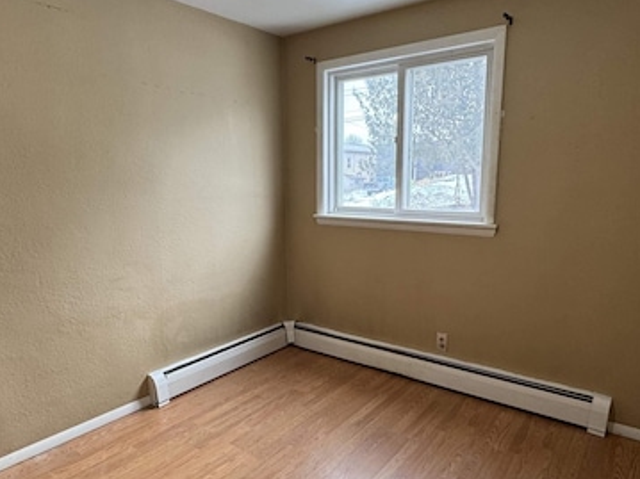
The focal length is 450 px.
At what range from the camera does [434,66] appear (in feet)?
9.26

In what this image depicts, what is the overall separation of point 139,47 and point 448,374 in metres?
2.61

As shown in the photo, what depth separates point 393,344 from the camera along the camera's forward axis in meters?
3.08

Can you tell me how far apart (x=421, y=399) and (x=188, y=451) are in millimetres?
1368

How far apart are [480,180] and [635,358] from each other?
1203 millimetres

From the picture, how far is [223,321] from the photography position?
3113mm

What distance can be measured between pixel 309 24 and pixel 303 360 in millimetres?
2383

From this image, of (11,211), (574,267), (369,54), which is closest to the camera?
(11,211)

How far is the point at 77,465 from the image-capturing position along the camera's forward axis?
80.4 inches

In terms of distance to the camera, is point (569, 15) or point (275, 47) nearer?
point (569, 15)

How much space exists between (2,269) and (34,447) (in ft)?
2.92

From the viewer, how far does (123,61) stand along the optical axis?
239 centimetres

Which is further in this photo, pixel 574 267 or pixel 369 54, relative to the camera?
pixel 369 54

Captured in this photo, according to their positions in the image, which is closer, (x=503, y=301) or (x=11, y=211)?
(x=11, y=211)

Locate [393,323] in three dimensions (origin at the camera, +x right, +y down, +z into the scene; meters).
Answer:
(0.50, 0.58, 3.07)

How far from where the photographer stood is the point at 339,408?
2.57m

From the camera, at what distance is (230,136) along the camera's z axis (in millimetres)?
3044

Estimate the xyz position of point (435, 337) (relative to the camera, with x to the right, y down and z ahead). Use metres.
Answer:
(0.74, 0.64, 2.89)

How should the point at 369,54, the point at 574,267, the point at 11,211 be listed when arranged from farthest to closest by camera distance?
the point at 369,54, the point at 574,267, the point at 11,211

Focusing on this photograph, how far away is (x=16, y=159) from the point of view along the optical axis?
79.0 inches

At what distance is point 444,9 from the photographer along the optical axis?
105 inches

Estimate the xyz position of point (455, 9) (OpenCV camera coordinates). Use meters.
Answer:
(0.77, -1.31, 2.63)

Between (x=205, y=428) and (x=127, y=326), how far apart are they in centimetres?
72
